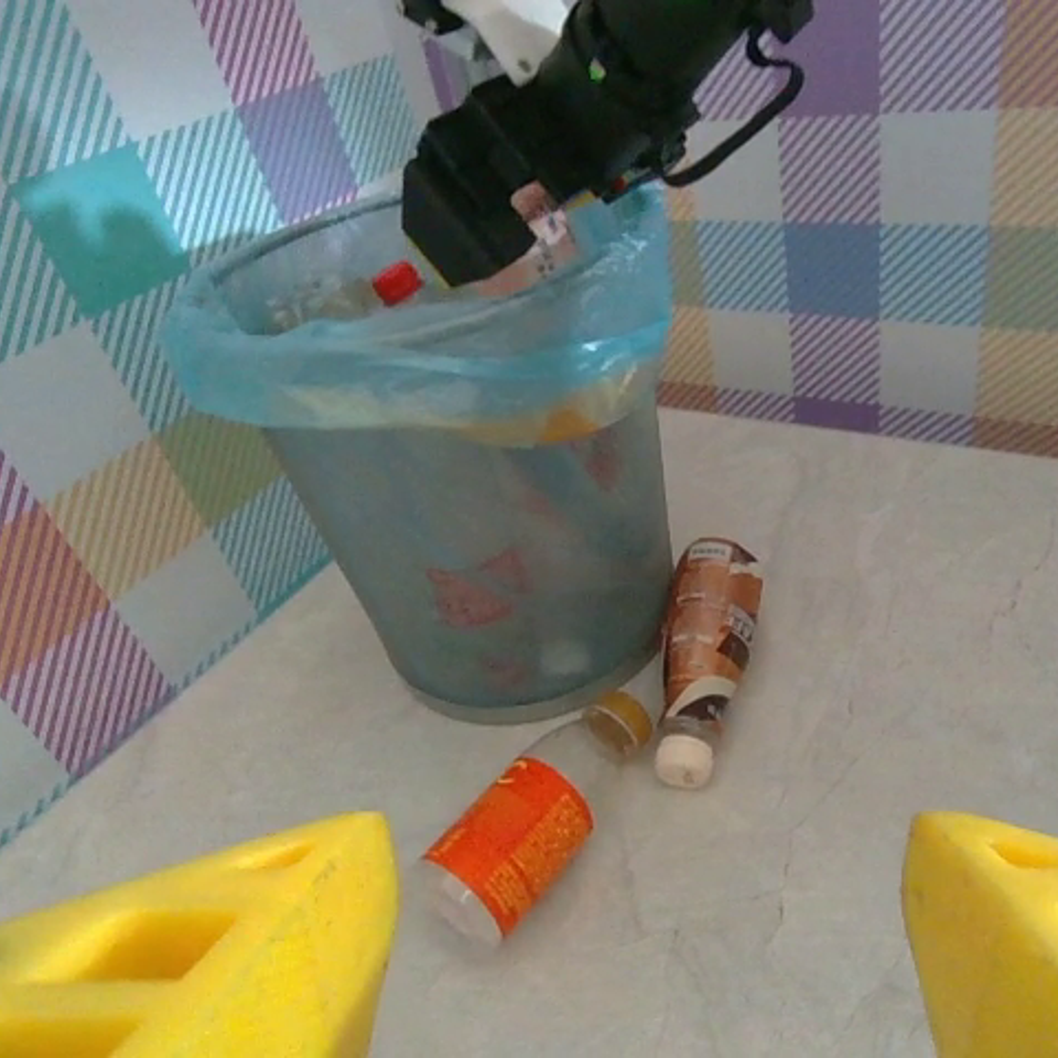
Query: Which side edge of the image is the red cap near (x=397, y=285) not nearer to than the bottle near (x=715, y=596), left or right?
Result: right
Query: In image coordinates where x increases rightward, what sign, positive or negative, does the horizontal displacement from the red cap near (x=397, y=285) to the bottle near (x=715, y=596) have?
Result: positive
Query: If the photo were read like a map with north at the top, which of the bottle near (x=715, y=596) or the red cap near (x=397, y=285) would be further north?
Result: the red cap
